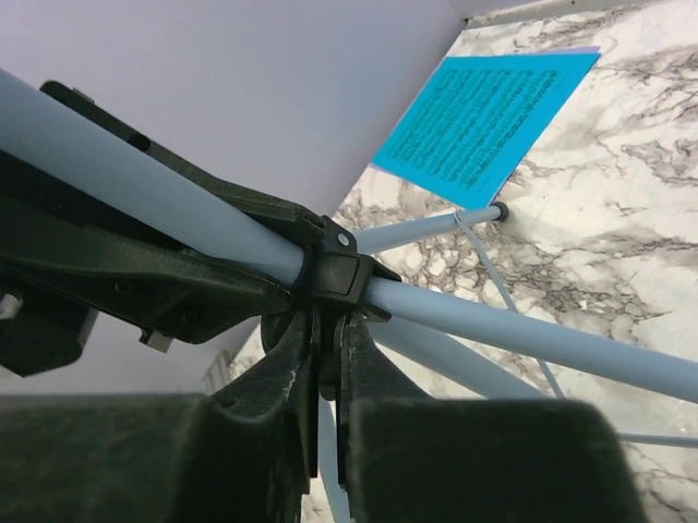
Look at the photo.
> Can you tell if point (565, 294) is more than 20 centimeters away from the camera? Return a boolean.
true
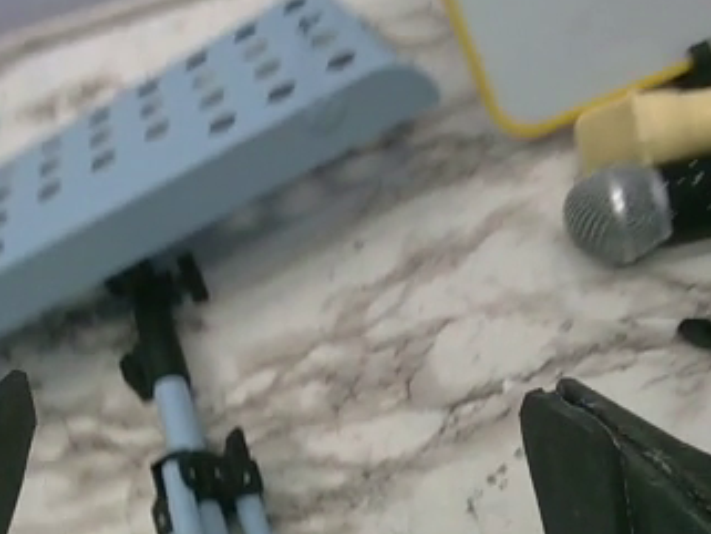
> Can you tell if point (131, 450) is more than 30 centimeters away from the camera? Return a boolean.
true
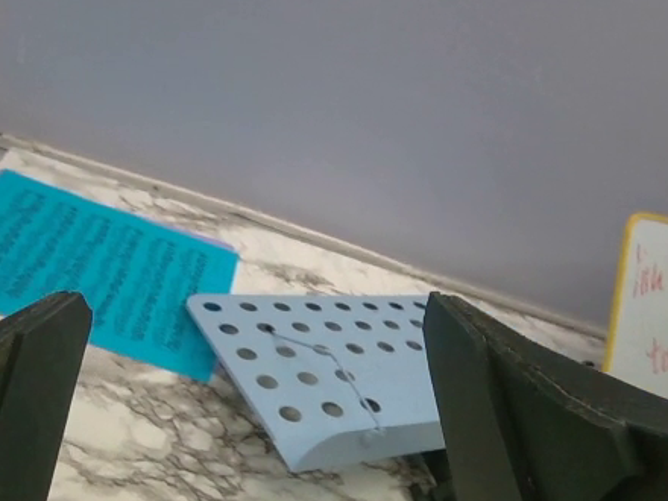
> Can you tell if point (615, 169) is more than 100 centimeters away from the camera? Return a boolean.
false
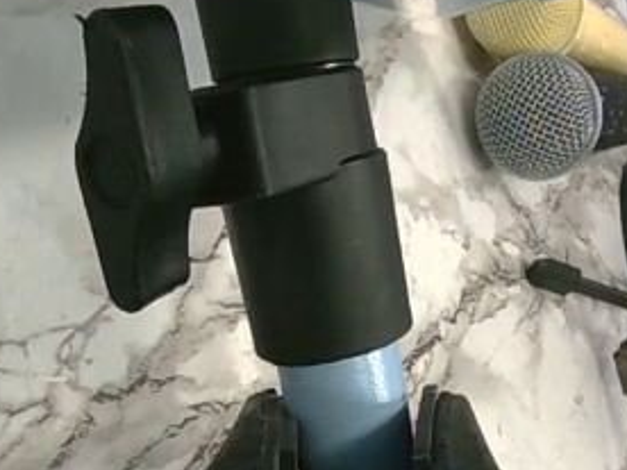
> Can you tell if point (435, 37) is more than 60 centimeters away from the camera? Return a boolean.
false
